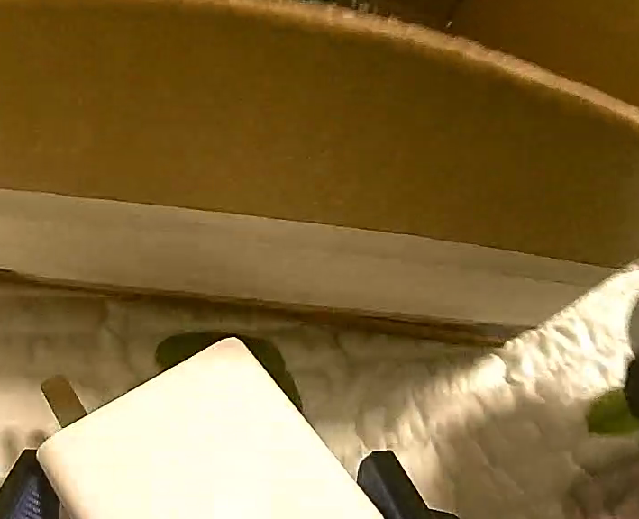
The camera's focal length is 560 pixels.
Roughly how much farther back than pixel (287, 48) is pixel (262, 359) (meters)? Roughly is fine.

I'd say 0.08 metres.

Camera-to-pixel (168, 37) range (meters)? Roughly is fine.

Estimated at 0.07 metres.

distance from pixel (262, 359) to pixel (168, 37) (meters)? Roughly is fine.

My estimate is 0.10 metres.

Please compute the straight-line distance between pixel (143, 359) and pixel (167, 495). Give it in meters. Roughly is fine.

The distance is about 0.06 metres.

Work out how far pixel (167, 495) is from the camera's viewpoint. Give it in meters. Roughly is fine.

Looks like 0.09 metres.

